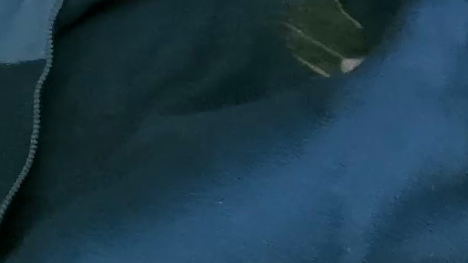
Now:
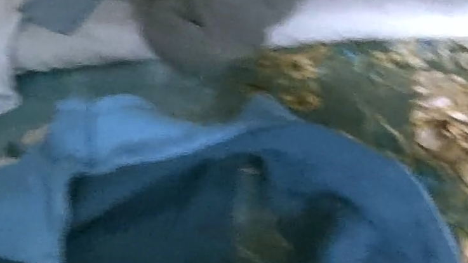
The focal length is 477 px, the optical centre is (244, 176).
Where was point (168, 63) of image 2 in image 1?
out of view
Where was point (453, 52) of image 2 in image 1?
out of view
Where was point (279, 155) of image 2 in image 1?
out of view
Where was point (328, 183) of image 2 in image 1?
out of view
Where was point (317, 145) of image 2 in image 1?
out of view
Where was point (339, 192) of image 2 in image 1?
out of view
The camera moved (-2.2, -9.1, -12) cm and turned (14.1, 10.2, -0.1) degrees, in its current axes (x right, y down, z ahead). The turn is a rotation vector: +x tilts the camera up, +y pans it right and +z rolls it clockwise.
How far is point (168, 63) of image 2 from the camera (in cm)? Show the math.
Match in image 1: out of view, so can't triangulate
Depth by eye ≈ 59.0 cm
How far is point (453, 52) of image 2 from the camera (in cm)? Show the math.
Match in image 1: out of view, so can't triangulate
Depth by eye ≈ 61.4 cm
